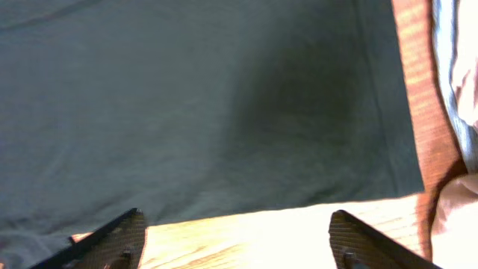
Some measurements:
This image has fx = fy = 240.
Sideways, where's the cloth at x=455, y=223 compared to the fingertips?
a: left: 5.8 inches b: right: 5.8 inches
b
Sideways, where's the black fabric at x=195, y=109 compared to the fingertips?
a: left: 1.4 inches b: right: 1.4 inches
a
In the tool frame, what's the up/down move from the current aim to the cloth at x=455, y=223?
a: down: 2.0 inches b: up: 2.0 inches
a
